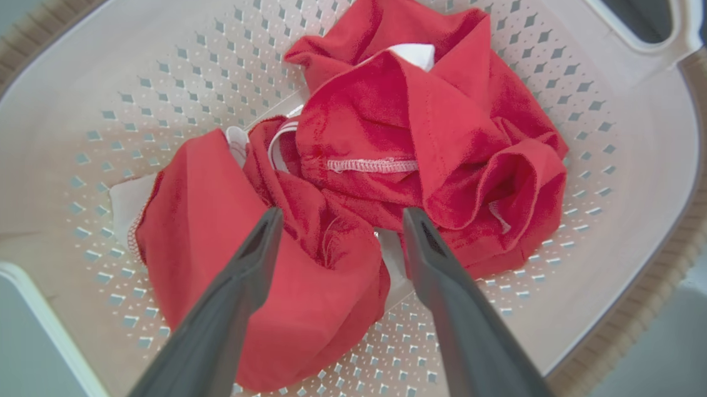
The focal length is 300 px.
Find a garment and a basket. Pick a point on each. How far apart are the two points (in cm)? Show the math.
Garment: at (359, 163), depth ~ 17.8 cm
Basket: at (139, 64), depth ~ 15.8 cm
Difference in the image plane ~ 13.1 cm
Depth difference = 17.8 - 15.8 = 2.0 cm
Distance = sqrt(difference in the image plane**2 + depth difference**2) = sqrt(13.1**2 + 2.0**2) = 13.3 cm
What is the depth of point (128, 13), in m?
0.14
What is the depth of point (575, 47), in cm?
16.4
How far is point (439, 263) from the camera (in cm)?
8.4
